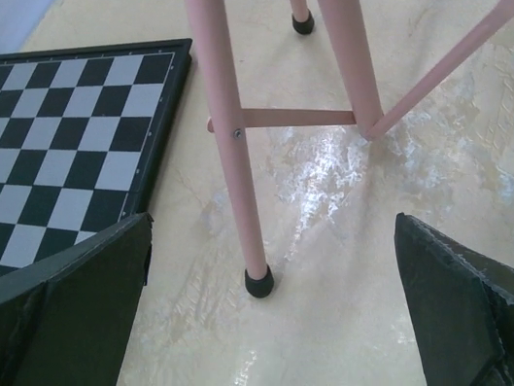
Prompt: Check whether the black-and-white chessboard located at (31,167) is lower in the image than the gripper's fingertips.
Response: No.

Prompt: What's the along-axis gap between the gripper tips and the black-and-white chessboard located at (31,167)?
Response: 171mm.

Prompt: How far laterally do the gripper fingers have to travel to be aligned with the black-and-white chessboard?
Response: 238mm to the left.

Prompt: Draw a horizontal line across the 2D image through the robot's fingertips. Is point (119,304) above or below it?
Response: Below.

